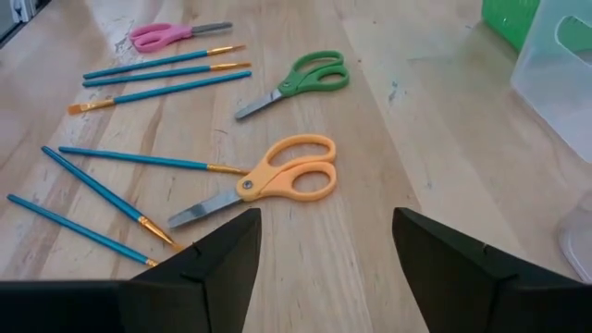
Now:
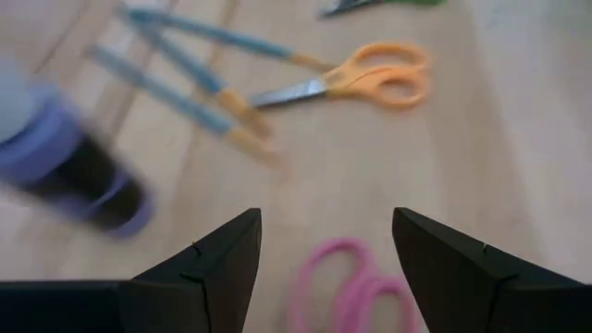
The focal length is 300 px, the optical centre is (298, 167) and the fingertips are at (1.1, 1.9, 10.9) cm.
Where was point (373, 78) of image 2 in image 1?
[285, 176]
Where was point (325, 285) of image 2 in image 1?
out of view
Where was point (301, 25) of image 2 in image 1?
[217, 134]
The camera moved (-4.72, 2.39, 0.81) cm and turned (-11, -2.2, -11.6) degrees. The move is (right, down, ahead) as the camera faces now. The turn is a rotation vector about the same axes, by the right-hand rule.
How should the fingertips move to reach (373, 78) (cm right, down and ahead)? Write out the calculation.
Same point in image 1: (285, 176)
Lens distortion: small
Without the rotation = (285, 176) rotated by (11, 2.2, 11.6) degrees = (301, 117)
Parallax in x = 301 - 373 = -72 px
Pixels from centre = 301 - 298 = 3 px
Depth = (focal length · move right - pixels from centre · move ahead) / parallax = (300 · (-4.72) - 3 · 0.81) / (-72) = (-1416 - 2.43) / (-72) = -1418.43 / (-72) = 19.7 cm
Right of the camera = (x - centre x) · depth / focal length = (373 - 298) · 19.7 / 300 = 4.9 cm
Down from the camera = (y - centre y) · depth / focal length = (78 - 167) · 19.7 / 300 = -5.8 cm
From the fingertips = (right, down, depth) - fingertips = (4.9, -5.8, 19.7) - (1.1, 1.9, 10.9) = (3.8, -7.7, 8.8) cm
Is that point where the fingertips would close? no
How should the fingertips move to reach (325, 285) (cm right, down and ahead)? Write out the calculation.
Same point in image 1: out of view, so can't triangulate
Estimated depth ≈ 13.7 cm
Right of the camera = (x - centre x) · depth / focal length = (325 - 298) · 13.7 / 300 = 1.2 cm
Down from the camera = (y - centre y) · depth / focal length = (285 - 167) · 13.7 / 300 = 5.4 cm
From the fingertips = (right, down, depth) - fingertips = (1.2, 5.4, 13.7) - (1.1, 1.9, 10.9) = (0.1, 3.5, 2.8) cm
Is that point where the fingertips would close? no
